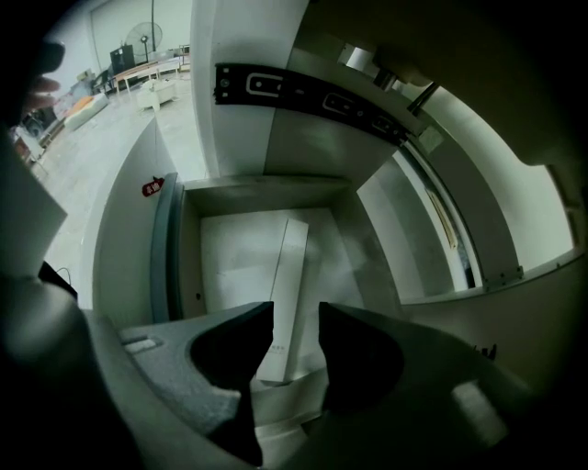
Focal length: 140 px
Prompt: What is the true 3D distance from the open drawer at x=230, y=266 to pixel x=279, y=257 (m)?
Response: approx 0.061 m

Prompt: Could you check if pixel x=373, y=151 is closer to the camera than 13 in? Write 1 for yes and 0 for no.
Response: 1

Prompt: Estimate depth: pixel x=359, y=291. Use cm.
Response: Pixel x=359, y=291 sits about 18.3 cm away.

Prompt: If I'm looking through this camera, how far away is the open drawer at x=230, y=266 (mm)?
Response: 154 mm, roughly.

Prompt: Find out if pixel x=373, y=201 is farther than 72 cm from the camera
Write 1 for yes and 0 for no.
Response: 0

